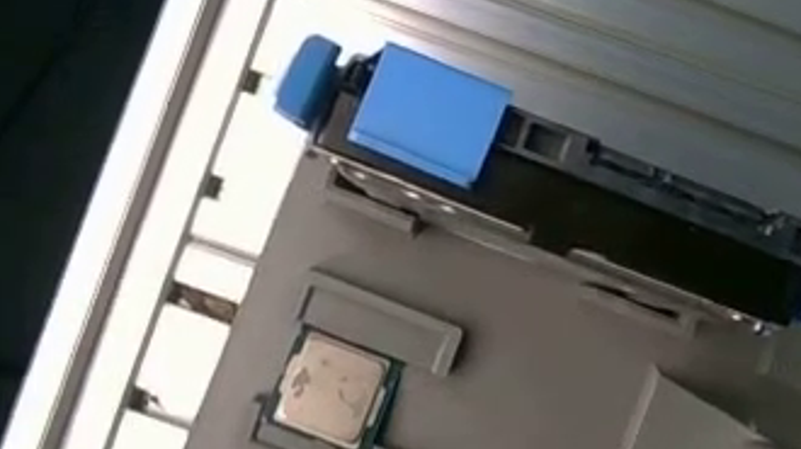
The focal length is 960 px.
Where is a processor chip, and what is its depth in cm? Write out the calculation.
Pixel: (331, 389)
Opposite edges: (285, 373), (378, 408)
Span in pixels = sqrt((378 - 285)^2 + (408 - 373)^2) = 99 px
Physical span: about 3.3 cm
Depth = focal length * physical span / span in pixels = 960 * 3.3 / 99 = 32.0 cm
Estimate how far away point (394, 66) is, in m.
0.184
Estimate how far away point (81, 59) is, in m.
1.140
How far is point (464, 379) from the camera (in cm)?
33.2
